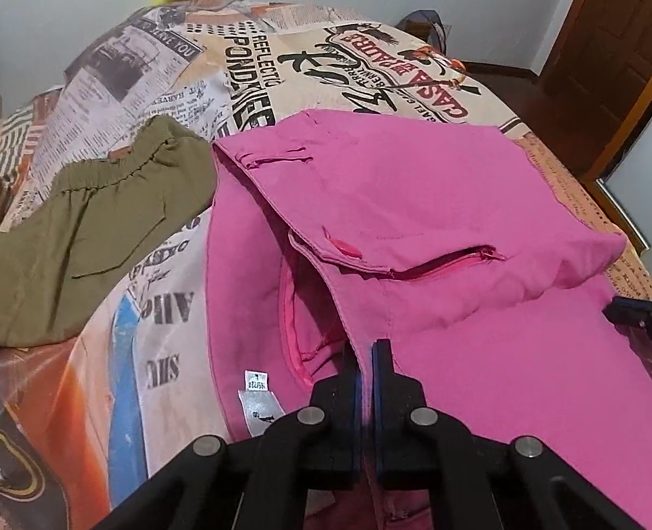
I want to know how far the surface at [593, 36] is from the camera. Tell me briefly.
Somewhere near 44.8 in.
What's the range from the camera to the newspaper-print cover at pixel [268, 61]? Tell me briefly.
17.2 in from the camera.
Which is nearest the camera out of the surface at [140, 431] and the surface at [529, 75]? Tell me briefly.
I'd say the surface at [140, 431].
